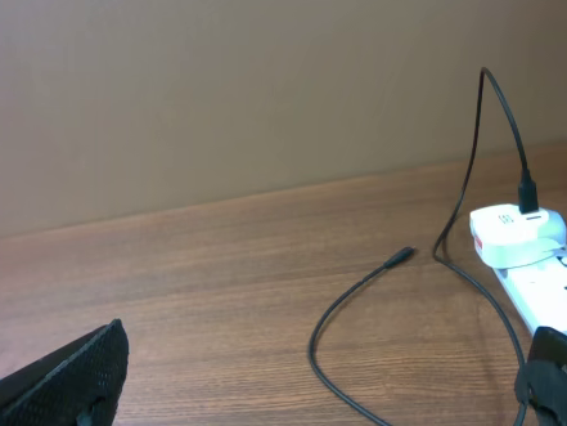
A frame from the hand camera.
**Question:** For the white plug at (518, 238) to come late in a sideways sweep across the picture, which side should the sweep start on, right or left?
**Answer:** left

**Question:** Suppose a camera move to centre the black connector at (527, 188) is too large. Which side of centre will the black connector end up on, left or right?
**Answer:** left

